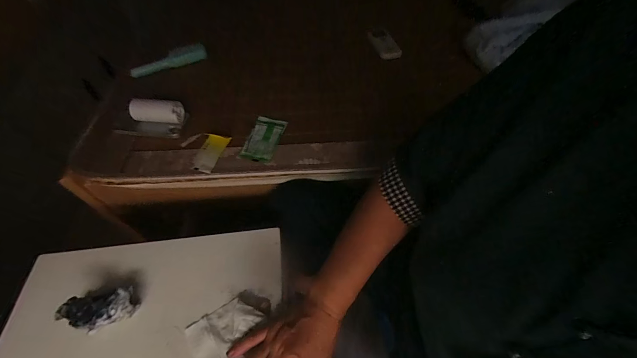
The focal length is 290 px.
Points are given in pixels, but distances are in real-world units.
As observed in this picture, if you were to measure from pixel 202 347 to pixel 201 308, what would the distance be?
0.166ft

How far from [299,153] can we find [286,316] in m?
0.296

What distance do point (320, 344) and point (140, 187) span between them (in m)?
0.467

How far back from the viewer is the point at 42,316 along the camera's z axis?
16.34 inches

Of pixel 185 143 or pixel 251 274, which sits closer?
pixel 251 274

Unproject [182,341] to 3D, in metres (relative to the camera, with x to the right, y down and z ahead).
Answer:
(-0.183, 0.217, 0.384)

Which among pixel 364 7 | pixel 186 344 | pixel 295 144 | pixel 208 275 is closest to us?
pixel 364 7

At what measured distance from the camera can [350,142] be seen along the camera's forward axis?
0.579 meters

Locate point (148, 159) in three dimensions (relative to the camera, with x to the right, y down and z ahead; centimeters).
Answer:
(-33.1, -3.8, 55.9)

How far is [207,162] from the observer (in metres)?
0.553

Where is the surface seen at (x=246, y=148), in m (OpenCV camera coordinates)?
(-0.142, -0.060, 0.569)

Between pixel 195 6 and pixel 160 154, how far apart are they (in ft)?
0.927

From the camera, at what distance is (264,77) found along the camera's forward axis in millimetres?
609

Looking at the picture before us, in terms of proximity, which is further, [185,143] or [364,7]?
[185,143]

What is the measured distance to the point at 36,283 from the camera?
17.04 inches

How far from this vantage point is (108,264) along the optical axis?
0.444m

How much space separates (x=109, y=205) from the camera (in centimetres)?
64.9

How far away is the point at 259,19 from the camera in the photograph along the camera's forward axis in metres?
0.460

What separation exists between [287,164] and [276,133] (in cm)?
8.2

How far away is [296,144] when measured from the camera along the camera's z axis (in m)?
0.572

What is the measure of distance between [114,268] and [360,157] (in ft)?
1.482

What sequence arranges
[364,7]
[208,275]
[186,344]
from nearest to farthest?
[364,7]
[186,344]
[208,275]

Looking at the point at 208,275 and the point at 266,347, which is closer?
the point at 266,347
